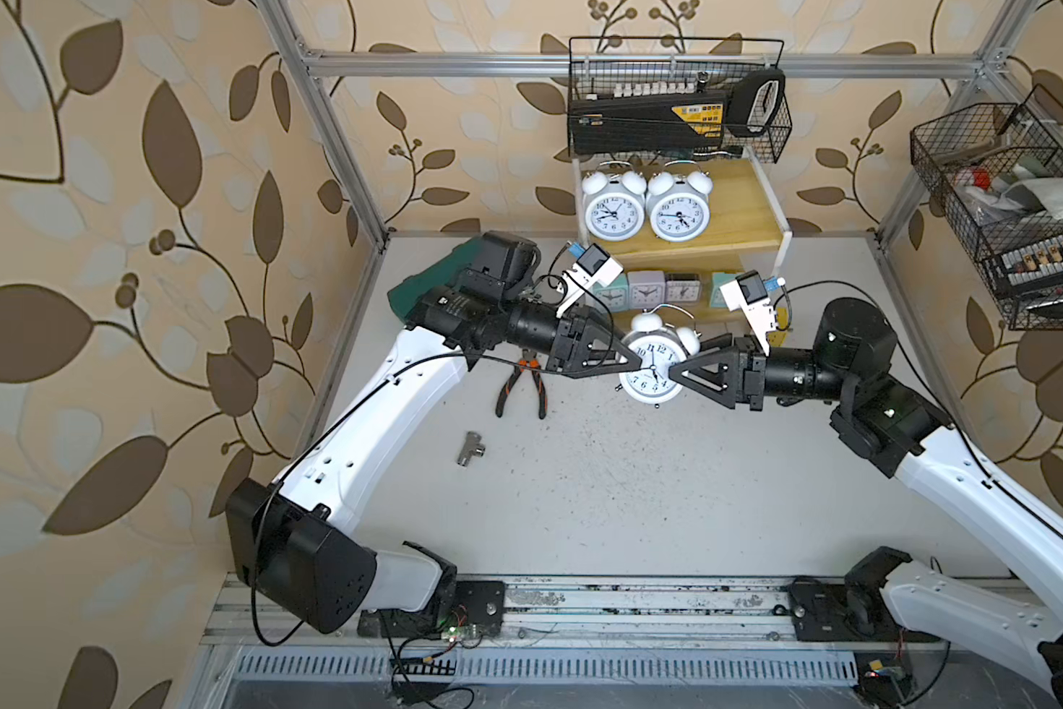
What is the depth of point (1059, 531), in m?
0.438
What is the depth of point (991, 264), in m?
0.744
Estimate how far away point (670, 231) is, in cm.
74.5
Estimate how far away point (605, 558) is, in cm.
80.8
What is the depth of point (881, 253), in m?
1.235
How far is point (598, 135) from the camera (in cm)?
85.7
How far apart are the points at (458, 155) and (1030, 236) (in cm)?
97.7
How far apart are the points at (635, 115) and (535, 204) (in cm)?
42.0
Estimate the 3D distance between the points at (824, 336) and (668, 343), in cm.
16.4
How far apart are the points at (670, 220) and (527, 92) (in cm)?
43.9
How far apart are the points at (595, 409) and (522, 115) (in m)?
0.571
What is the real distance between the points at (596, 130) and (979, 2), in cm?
65.8
